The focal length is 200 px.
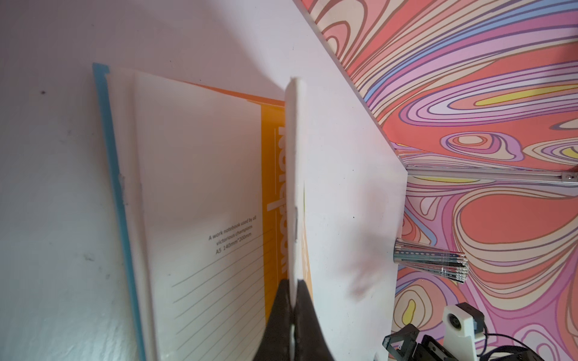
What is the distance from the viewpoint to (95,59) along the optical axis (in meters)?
0.105

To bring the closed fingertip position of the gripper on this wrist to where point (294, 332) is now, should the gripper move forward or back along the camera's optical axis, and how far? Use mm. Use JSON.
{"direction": "back", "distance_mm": 26}

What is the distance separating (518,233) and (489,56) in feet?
2.119

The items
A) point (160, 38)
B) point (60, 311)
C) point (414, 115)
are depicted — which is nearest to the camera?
point (60, 311)

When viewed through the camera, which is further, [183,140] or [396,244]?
[396,244]

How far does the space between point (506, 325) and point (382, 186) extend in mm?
581

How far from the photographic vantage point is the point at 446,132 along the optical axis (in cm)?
52.8

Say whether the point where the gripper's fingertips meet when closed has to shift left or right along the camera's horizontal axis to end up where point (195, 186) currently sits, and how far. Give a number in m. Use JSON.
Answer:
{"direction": "left", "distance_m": 0.052}

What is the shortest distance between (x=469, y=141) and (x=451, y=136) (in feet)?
0.201

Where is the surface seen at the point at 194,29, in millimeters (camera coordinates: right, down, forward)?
(-68, -98, 141)

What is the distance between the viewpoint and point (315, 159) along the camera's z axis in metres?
0.272

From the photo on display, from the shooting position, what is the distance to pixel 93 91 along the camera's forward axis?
0.343 feet

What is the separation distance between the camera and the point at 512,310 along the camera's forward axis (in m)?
0.614

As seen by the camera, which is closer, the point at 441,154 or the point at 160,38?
the point at 160,38

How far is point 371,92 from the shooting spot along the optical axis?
419mm

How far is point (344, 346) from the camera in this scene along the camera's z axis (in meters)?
0.398

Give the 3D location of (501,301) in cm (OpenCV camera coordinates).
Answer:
(66.0, 36.3, 63.1)

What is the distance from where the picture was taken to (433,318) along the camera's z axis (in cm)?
71.9

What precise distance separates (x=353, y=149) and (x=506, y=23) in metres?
0.234

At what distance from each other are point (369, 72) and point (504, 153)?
0.534 m

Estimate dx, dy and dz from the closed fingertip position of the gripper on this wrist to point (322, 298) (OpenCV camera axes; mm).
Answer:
(49, 125, 218)

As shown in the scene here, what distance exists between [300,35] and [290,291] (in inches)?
9.79

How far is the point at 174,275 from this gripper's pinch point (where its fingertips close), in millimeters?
61

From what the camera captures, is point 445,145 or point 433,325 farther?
point 433,325

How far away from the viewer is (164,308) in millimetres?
101

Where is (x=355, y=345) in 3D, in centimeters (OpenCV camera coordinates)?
(14.3, 34.7, 44.5)

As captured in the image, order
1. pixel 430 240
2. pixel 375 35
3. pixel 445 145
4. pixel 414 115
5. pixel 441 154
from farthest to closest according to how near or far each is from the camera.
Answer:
1. pixel 430 240
2. pixel 441 154
3. pixel 445 145
4. pixel 414 115
5. pixel 375 35
